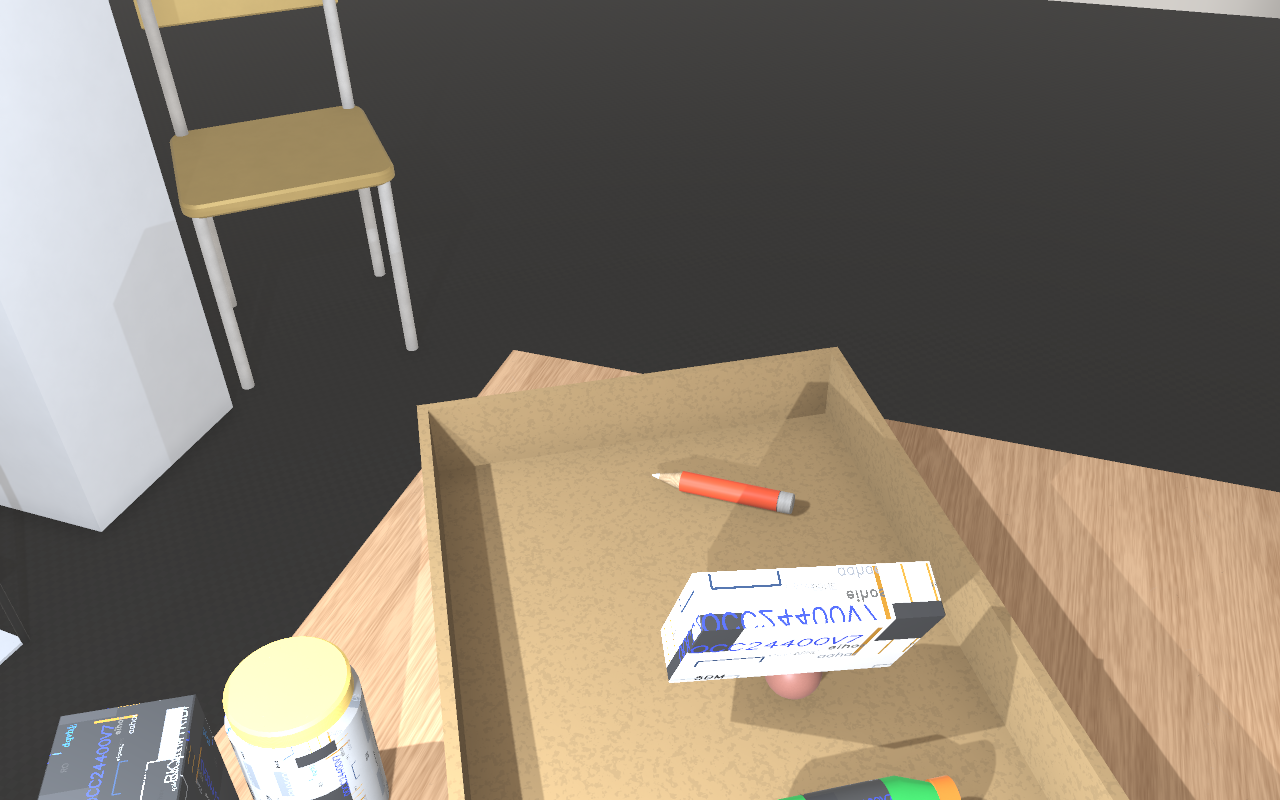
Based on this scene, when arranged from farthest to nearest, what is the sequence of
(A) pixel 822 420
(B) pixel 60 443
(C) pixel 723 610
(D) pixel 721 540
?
1. (B) pixel 60 443
2. (A) pixel 822 420
3. (D) pixel 721 540
4. (C) pixel 723 610

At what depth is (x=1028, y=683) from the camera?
737mm

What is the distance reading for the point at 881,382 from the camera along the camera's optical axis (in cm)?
244.5

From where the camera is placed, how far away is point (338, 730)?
0.653 m

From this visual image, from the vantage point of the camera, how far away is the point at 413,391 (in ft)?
8.046

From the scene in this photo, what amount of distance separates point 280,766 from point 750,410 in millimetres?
561

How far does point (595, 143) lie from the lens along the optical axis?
352.1 cm

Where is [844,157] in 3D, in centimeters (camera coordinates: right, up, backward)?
(64.0, 75.8, -340.0)

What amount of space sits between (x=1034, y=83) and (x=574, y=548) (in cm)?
350.4

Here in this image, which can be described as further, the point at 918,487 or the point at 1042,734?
the point at 918,487

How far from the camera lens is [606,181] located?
10.813ft

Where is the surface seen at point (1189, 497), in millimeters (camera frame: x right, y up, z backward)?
(492, -87, -974)

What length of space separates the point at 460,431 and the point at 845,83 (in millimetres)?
3253

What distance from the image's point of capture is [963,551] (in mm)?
821

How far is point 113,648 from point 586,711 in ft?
4.570

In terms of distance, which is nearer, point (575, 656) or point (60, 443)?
point (575, 656)

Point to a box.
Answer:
[798,620]

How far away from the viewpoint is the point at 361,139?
2444mm
